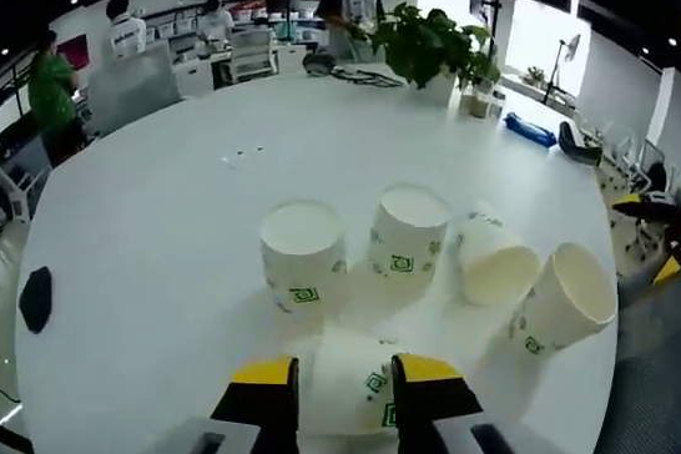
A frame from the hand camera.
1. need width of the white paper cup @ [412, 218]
It's about 5.1 centimetres across.
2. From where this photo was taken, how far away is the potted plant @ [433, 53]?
Its depth is about 54.1 centimetres.
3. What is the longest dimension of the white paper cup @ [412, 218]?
Around 7.4 centimetres long.
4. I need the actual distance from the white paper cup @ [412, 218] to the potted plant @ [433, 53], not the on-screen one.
About 62.2 centimetres apart.
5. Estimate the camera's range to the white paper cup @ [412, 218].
17.5 centimetres.
